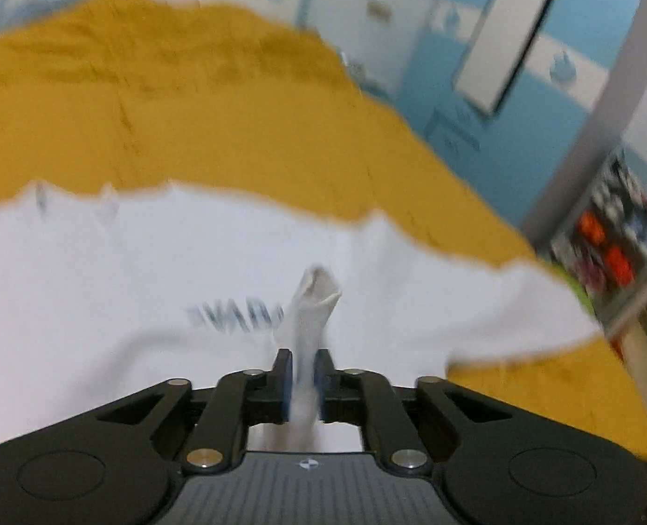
Q: how far the spot at 553,327 from the spot at 538,79
Measure in inches. Roughly is fine.
A: 54in
Q: The spot at 585,281 — depth (inches)? Roughly is fine.
A: 53in
Q: If I'm looking through this camera, how far away is the spot at 423,264 (inches)? Roughly is fine.
A: 14in
Q: Check if the spot at 553,327 is closer to camera than the spot at 154,81. Answer yes or no.
A: yes
Q: Say the depth of the spot at 538,79. Measure in inches. Roughly is fine.
A: 46in
Q: Along the viewing direction, how far away is the spot at 82,228 (inches)? Roughly is fine.
A: 10in
Q: What's the distance from my viewpoint to the spot at 73,433 (inches)? Roughly is fine.
A: 2in
